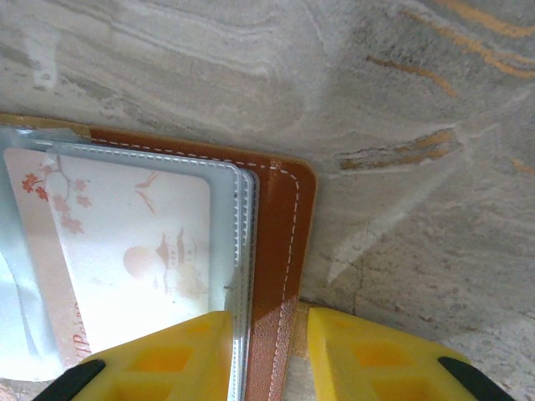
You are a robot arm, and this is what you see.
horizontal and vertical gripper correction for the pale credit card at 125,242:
left: 1.5 inches, then up: 1.0 inches
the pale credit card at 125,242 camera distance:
3.4 inches
